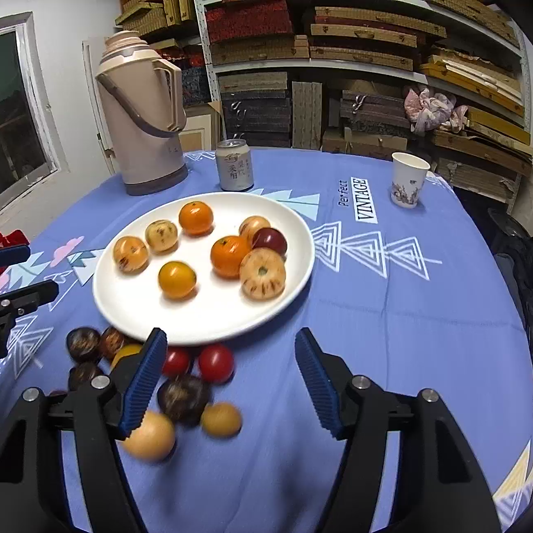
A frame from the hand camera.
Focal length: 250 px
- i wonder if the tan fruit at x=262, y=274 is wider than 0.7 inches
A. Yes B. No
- A. Yes
